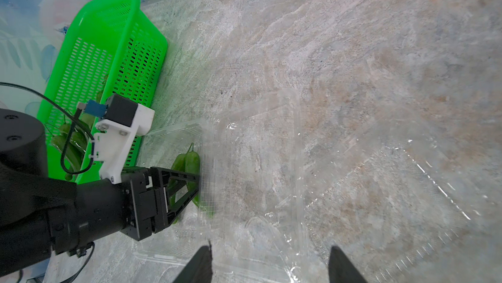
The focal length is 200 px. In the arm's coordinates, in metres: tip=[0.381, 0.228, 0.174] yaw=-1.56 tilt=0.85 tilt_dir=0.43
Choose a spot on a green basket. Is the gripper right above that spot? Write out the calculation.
Green basket: at (125, 53)
Where the gripper would land: (333, 228)
Error right in the image ≈ -0.322 m
Error up in the image ≈ 0.259 m
Image right, in the arm's axes = (cos(yaw), sin(yaw)) = (cos(-1.56), sin(-1.56)) = (0.011, -1.000)
Image up, in the arm's axes = (-sin(yaw), cos(yaw)) = (1.000, 0.011)
Move = error right * image right + error up * image up = -0.322 * (0.011, -1.000) + 0.259 * (1.000, 0.011) = (0.255, 0.325) m
Target = tip + move = (0.381, 0.228) + (0.255, 0.325) = (0.636, 0.553) m
Length of the move = sqrt(0.255^2 + 0.325^2) = 0.413 m
Lined up (within 0.02 m)? 0.413 >= 0.02, so no
